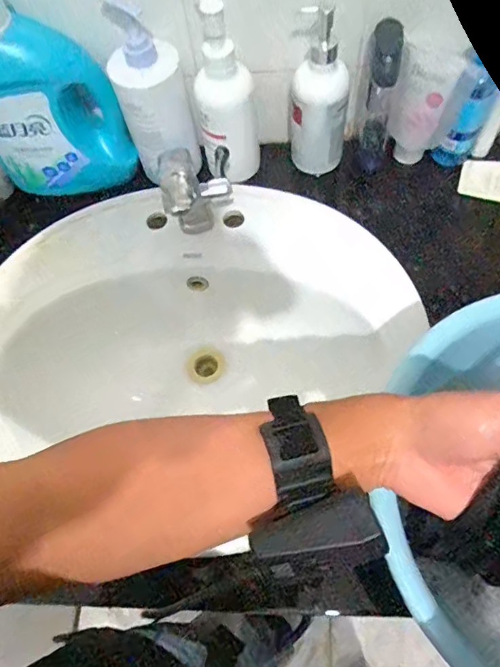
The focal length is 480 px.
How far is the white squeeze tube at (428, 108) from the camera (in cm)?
58.8
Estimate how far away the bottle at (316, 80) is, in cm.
57.1
